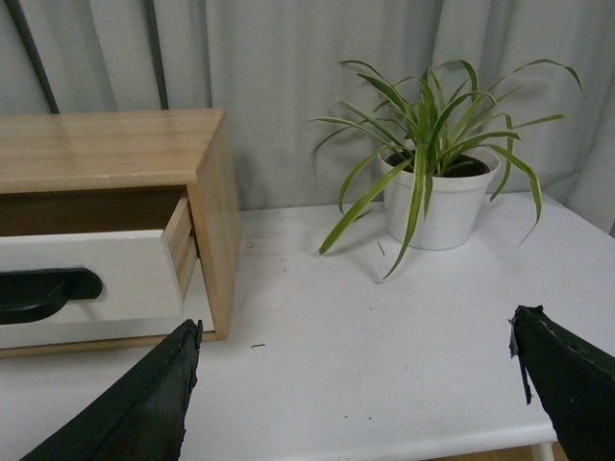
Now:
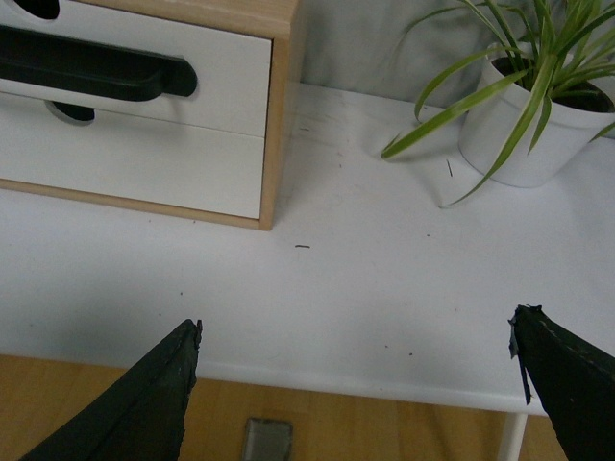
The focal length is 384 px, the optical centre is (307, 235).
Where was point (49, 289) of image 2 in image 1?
[20, 441]
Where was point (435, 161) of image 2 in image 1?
[368, 246]
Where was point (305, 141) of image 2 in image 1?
[251, 256]
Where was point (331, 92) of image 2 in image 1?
[270, 212]
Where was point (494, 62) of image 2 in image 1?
[388, 159]
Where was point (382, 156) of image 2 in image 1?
[320, 252]
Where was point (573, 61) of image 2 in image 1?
[443, 143]
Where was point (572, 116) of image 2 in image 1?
[455, 184]
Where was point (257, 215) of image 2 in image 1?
[211, 328]
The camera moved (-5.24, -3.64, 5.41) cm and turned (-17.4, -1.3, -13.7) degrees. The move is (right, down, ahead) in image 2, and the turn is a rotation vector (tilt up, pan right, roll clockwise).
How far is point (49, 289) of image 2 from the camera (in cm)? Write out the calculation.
Same point in image 1: (20, 441)
Lens distortion: small
Corrected for the turn = (20, 441) rotated by (17.4, 1.3, 13.7) degrees = (32, 244)
Parallax in y = 244 - 289 = -45 px
Pixels from centre = 244 - 235 = 9 px
Depth = (focal length * move down - pixels from centre * move ahead) / parallax = (384 * (-3.64) - 9 * 5.41) / (-45) = (-1397.76 - 48.69) / (-45) = -1446.45 / (-45) = 32.1 cm
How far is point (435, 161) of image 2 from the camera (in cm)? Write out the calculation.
Same point in image 1: (368, 246)
Lens distortion: small
Corrected for the turn = (368, 246) rotated by (17.4, 1.3, 13.7) degrees = (389, 144)
Parallax in x = 389 - 435 = -46 px
Pixels from centre = 389 - 307 = 82 px
Depth = (focal length * move right - pixels from centre * move ahead) / parallax = (384 * (-5.24) - 82 * 5.41) / (-46) = (-2012.16 - 443.62) / (-46) = -2455.78 / (-46) = 53.4 cm
